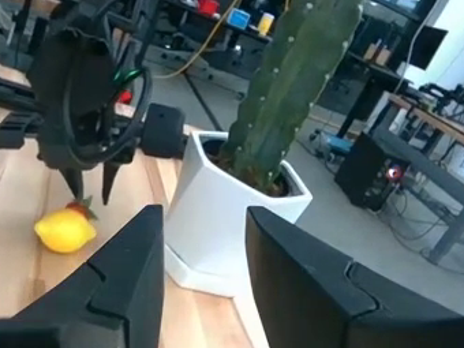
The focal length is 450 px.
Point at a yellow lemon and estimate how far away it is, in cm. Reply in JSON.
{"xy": [64, 229], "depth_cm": 43.2}
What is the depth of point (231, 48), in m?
4.670
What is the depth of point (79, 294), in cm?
6.3
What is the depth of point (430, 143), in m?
3.507
